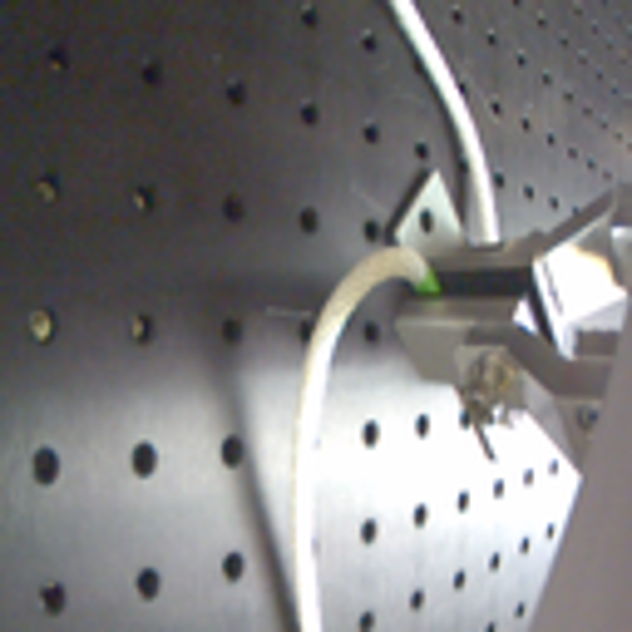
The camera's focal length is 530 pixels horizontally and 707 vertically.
Measured from the camera, the fixture at <427, 209> is 7.1 inches away.
The distance from the camera to the point at <565, 27> is 10.2 inches.
Between the point at <441, 481> and the point at <259, 328>, the more distant from the lens is the point at <441, 481>.
The point at <175, 318> has a depth from the camera of 5.1 inches.
The estimated depth of the point at <382, 41> from the camera is 6.8 inches.
Relative to the camera, the point at <456, 27> sits at a depth of 7.8 inches.
